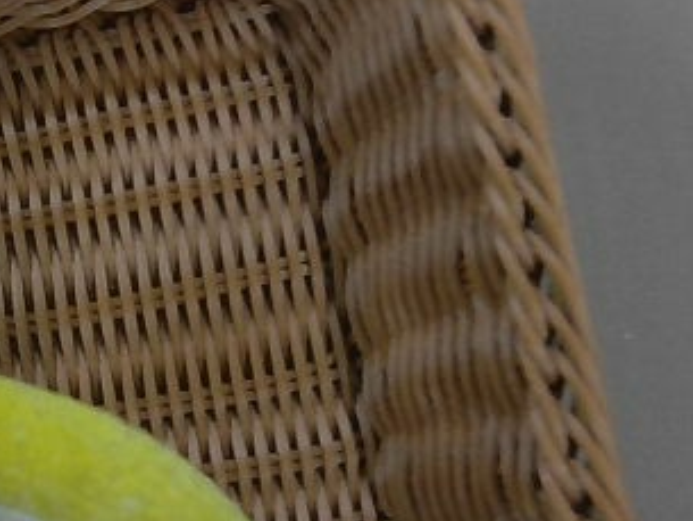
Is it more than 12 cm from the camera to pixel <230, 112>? yes
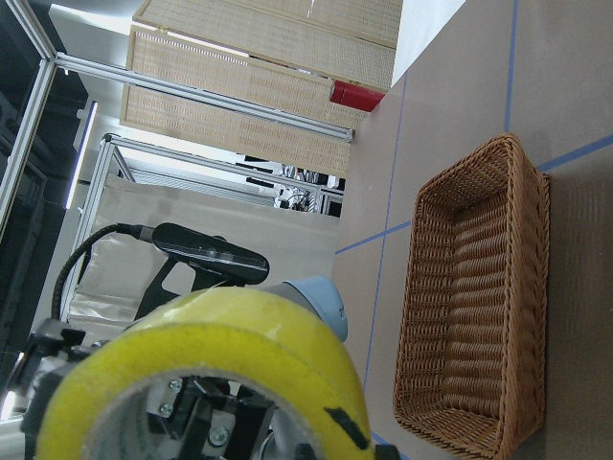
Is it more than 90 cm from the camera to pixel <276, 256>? yes
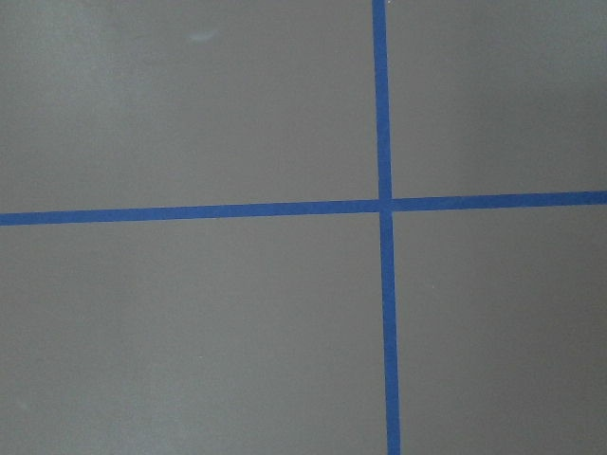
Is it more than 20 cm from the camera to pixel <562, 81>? yes
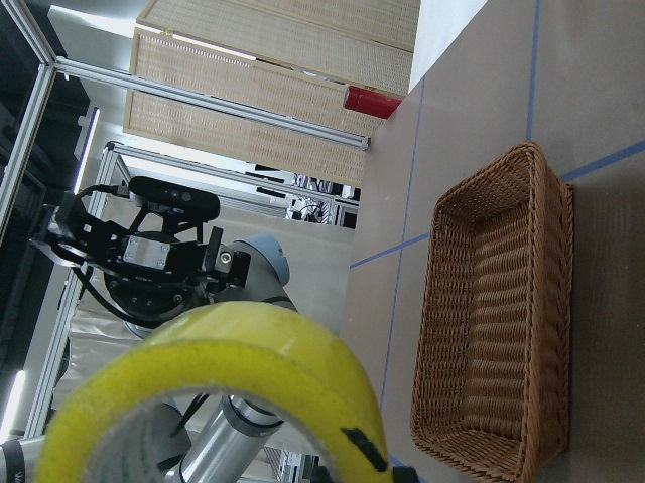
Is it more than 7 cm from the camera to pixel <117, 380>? yes
